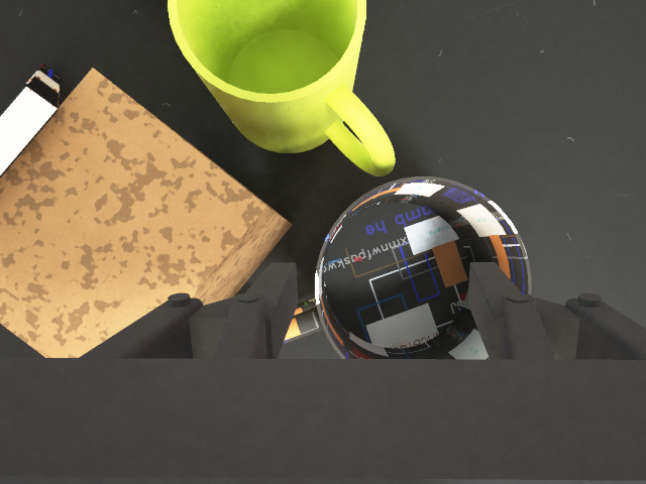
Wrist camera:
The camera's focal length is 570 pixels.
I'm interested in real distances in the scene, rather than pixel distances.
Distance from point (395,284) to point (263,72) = 13.3 centimetres
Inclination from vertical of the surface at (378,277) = 90 deg
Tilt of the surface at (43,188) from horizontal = 0 deg
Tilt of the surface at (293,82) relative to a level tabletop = 0 deg
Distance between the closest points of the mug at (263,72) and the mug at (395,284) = 0.6 centimetres
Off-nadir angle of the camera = 1 deg
